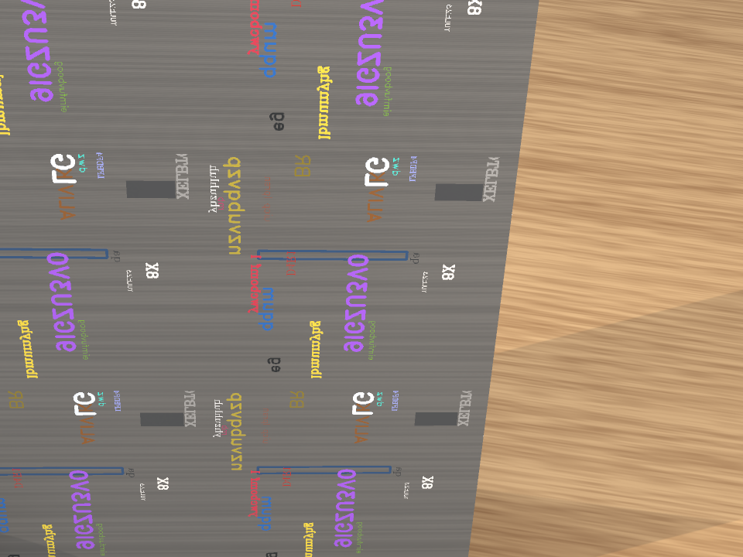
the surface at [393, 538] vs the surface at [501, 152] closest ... The surface at [501, 152]
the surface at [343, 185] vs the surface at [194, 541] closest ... The surface at [343, 185]
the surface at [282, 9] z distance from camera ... 40 cm
